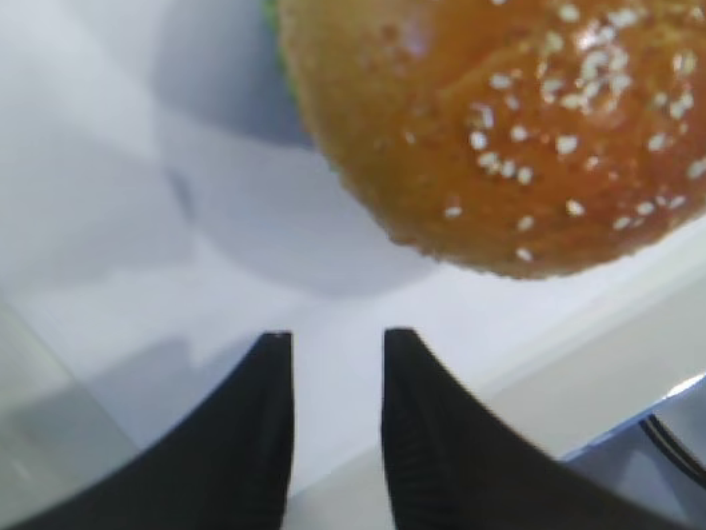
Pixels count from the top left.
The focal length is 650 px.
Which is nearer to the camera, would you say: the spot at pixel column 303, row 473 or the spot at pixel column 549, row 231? the spot at pixel column 549, row 231
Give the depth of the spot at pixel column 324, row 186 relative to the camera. 15.8 centimeters
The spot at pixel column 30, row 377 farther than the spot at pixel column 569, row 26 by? 7.4 centimeters
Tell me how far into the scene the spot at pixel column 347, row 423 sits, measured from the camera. 18.6 centimeters
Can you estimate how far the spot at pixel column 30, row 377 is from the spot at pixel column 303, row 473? 7.8 centimeters
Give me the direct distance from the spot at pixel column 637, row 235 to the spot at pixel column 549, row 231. 1.6 centimeters
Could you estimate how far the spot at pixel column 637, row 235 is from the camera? 10.5 centimeters
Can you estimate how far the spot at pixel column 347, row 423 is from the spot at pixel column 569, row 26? 13.2 centimeters
